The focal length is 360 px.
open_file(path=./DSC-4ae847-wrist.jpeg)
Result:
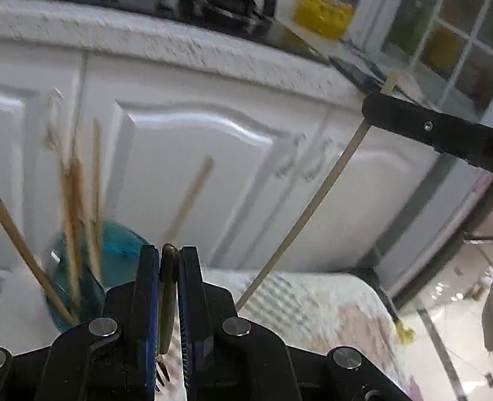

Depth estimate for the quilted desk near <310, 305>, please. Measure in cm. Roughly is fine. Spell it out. fifty-four centimetres
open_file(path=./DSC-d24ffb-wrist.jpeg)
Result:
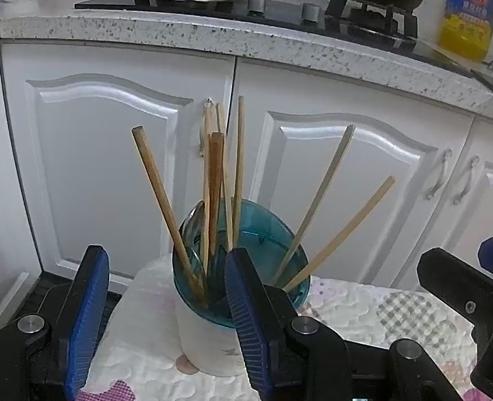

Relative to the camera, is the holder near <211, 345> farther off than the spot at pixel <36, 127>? no
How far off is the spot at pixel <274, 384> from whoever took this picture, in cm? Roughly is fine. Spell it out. seven centimetres
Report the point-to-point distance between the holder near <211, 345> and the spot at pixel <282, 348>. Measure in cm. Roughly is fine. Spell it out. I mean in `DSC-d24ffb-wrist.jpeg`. twenty-four centimetres
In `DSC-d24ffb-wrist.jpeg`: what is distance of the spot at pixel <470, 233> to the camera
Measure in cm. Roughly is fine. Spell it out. seventy centimetres
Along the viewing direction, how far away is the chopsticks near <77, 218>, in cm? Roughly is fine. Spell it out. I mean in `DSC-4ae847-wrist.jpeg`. twenty-nine centimetres
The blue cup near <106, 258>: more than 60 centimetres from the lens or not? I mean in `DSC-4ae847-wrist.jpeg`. no
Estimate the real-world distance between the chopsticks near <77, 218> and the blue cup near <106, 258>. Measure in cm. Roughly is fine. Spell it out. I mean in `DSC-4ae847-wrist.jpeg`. seven centimetres
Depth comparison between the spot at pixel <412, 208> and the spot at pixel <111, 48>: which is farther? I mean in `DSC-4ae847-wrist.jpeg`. the spot at pixel <412, 208>
